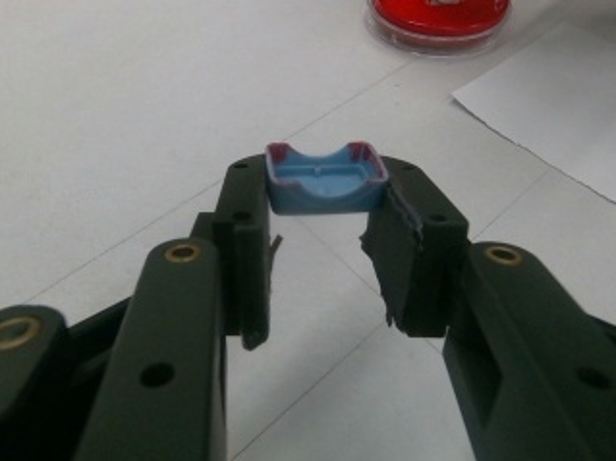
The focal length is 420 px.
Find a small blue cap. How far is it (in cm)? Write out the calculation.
Position in the image: (327, 182)
Edges: (269, 179), (389, 177)
Apparent span = √((389 − 269)² + (179 − 177)²) = 120 px
Real span ≈ 3.0 cm
Distance from the camera = focal length × real span ÷ apparent span = 420 × 3.0 ÷ 120 = 10.5 cm
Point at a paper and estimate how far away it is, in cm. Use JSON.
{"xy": [597, 116], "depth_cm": 19.6}
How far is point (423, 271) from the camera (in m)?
0.086
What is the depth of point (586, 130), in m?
0.191
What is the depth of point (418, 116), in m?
0.201
